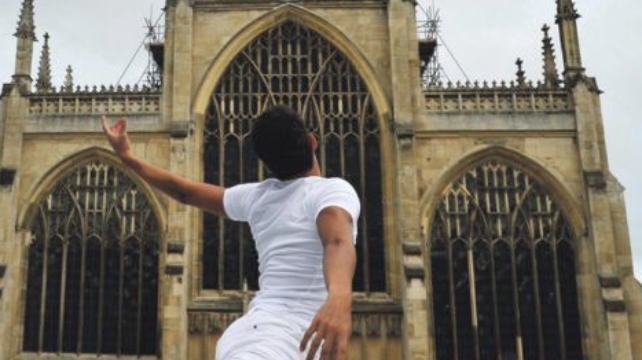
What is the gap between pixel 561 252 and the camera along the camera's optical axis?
898 inches

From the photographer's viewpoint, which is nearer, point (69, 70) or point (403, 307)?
point (403, 307)

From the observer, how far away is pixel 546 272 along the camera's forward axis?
22.7m

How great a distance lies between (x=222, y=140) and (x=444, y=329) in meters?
8.62

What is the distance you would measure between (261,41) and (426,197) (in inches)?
287

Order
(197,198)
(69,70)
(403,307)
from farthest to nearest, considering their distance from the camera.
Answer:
(69,70)
(403,307)
(197,198)

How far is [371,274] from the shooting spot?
2249 centimetres

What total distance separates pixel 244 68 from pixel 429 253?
8.20 meters

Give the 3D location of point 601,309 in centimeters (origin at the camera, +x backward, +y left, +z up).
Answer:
(-2196, -776, -357)

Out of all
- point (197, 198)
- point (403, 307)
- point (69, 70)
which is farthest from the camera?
point (69, 70)

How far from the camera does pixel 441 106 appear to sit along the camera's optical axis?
2352 cm

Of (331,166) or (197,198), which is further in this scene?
(331,166)

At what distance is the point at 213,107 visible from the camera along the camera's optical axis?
23665 mm

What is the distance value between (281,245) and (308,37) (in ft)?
70.3

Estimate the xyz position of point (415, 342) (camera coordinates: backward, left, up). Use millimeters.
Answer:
(-20759, -2499, -4326)

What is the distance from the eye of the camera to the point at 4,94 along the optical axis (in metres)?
23.3

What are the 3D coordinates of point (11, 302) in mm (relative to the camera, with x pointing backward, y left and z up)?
(-22109, 9234, -3677)

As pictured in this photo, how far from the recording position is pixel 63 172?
23.1 metres

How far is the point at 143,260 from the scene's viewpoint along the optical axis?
22.5 m

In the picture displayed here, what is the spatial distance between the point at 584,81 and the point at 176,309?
45.7ft

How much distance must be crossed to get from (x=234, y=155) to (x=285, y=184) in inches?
792

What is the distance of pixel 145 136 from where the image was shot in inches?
905

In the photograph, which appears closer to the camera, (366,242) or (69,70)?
(366,242)
